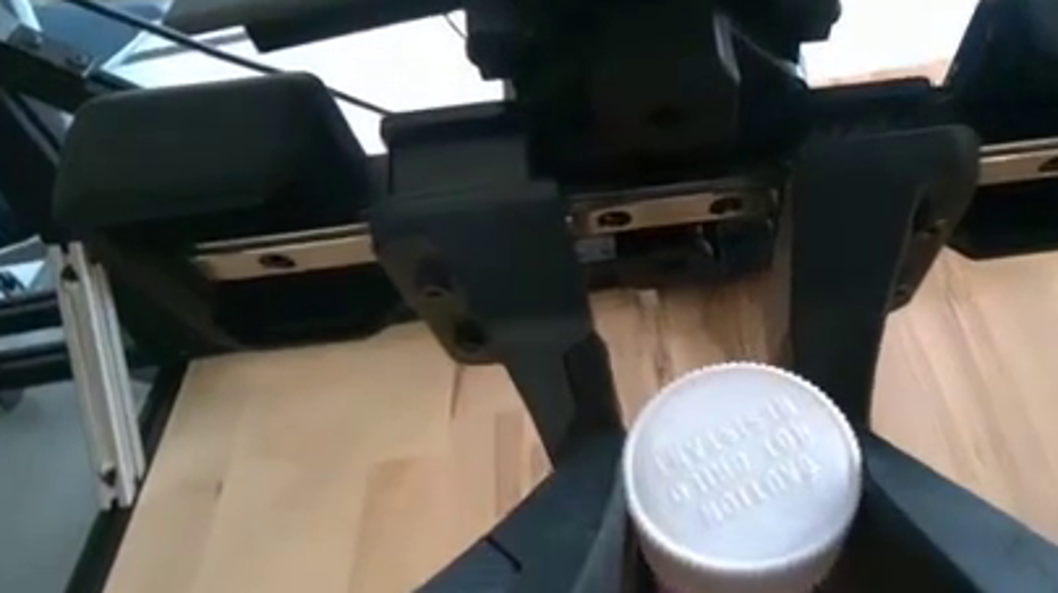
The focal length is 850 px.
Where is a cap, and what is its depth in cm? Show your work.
Position in the image: (743, 468)
Endpoints: (625, 484), (858, 484)
Size in the image = 858 - 625 = 233 px
Physical size: about 2.5 cm
Distance from the camera = focal length * physical size / size in the image = 850 * 2.5 / 233 = 9.1 cm
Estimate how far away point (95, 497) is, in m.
0.52
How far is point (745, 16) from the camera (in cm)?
14.1
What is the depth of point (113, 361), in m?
0.48
